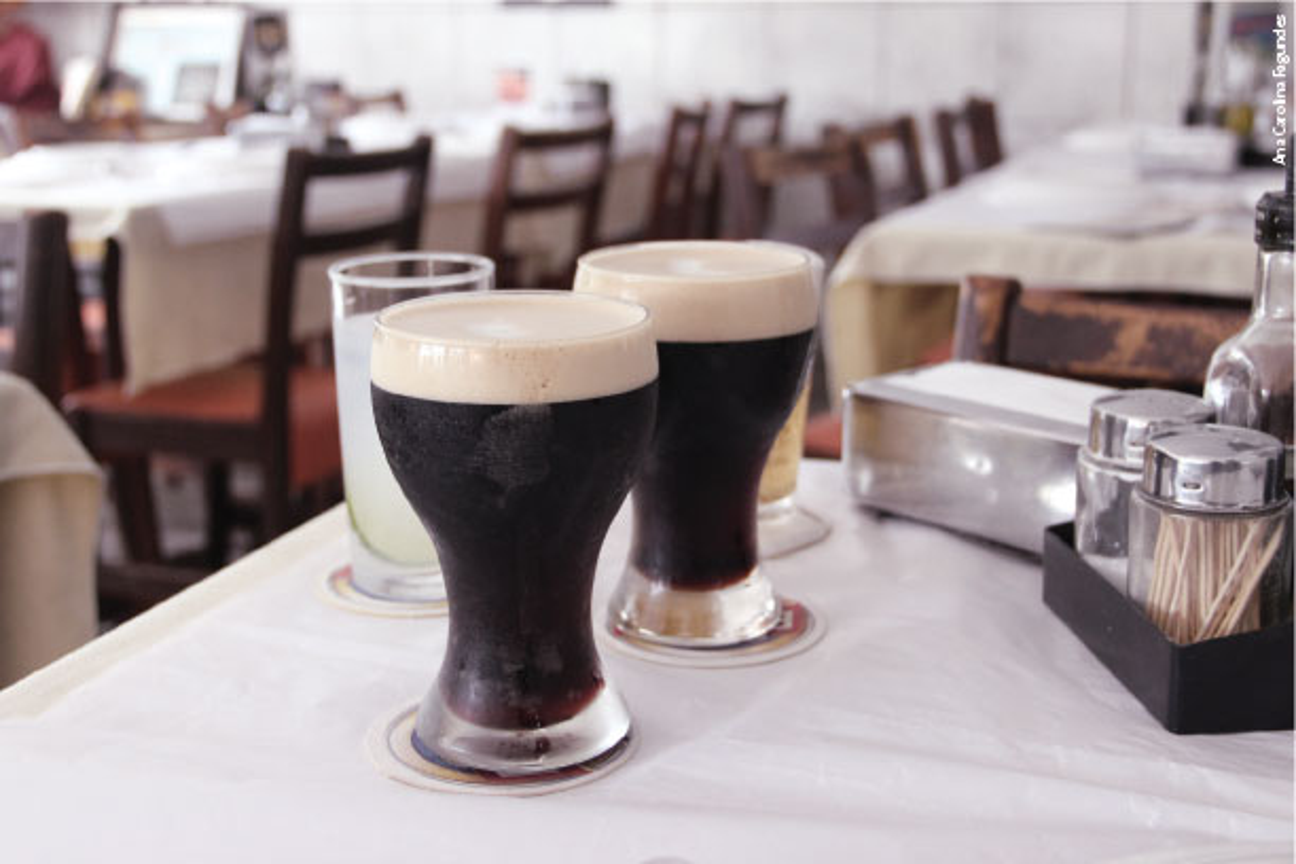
distance from the round coaster at pixel 471,780 to the metal napkin dispenser at pixel 968,447 is roughly 0.30 m
The actual distance between the glass of dark beer at pixel 515,509 and the surface at 877,492 is close to 0.29 m.
The vector from the surface at 1273,231 to the surface at 462,450 has a length of 0.32 m.
Comparing the round coaster at pixel 471,780 with the metal napkin dispenser at pixel 968,447, the nearer to the camera is the round coaster.
The glass of dark beer at pixel 515,509 is at a depth of 0.69 m.
